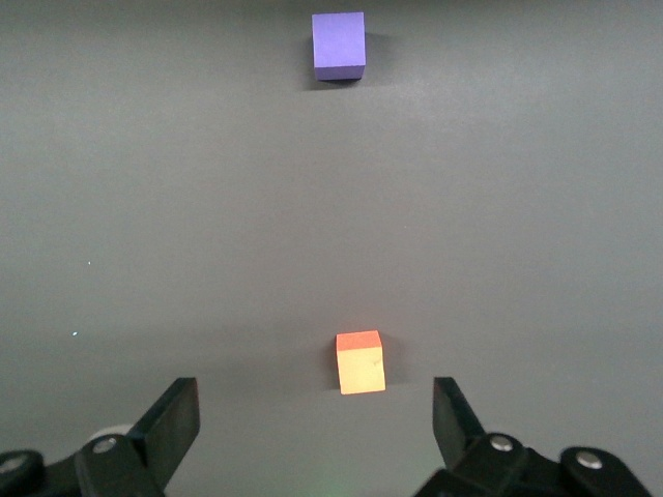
Q: Quick check: width of the orange block at pixel (x=357, y=349)? Reply in plain English.
A: The width of the orange block at pixel (x=357, y=349) is 5.9 centimetres.
